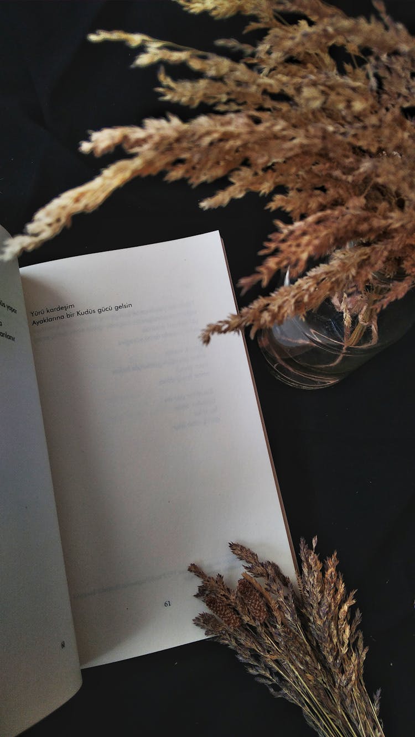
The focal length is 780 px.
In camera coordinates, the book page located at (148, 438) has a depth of 0.38 metres.
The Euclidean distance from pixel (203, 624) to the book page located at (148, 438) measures 0.09 metres.
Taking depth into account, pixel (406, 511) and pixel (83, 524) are 0.16 metres apart.
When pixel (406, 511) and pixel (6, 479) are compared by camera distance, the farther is pixel (406, 511).
